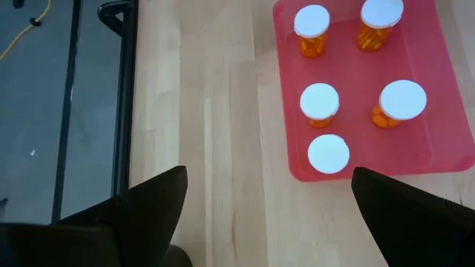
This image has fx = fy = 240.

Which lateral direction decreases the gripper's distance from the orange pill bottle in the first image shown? Right.
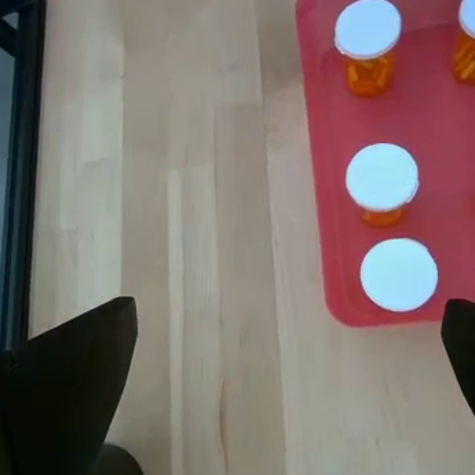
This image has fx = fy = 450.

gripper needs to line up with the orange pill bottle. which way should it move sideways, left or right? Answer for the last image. Right.
